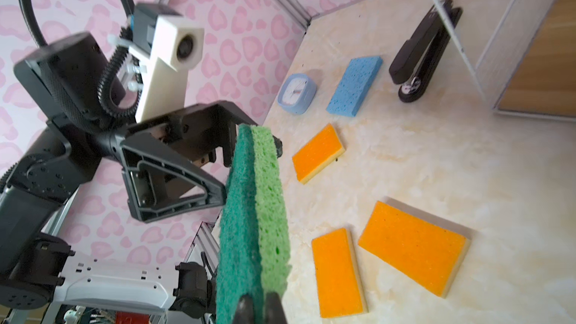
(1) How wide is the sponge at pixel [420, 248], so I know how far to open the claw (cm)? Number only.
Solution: 6.6
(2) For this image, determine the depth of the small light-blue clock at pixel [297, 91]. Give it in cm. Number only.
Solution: 63.7
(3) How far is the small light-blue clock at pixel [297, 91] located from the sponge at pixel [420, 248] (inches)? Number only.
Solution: 17.1
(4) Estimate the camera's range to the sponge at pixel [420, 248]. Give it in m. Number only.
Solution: 0.310
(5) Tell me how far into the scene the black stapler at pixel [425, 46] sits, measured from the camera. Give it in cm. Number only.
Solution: 39.2
